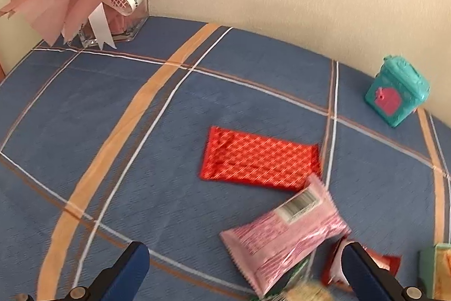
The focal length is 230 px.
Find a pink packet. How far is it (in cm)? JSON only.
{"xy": [264, 248], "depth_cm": 16.8}
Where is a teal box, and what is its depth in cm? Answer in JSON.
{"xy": [399, 88], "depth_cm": 25.0}
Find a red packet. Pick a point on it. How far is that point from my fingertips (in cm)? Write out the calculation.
Where the fingertips would meet: at (243, 238), depth ≈ 13.1 cm
Red packet: at (239, 157), depth ≈ 22.4 cm
Ahead = object depth − fingertip depth = 22.4 − 13.1 = 9.3 cm
Right of the fingertips ≈ -0.4 cm
Down from the fingertips ≈ -5.6 cm
Total distance = √(ahead² + right² + down²) = √(9.3² + (-0.4)² + (-5.6)²) = 10.9 cm
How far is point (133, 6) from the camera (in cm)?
20.5
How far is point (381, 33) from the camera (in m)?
0.299
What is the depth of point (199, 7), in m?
0.352
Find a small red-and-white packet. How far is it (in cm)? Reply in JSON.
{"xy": [333, 276], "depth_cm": 17.3}
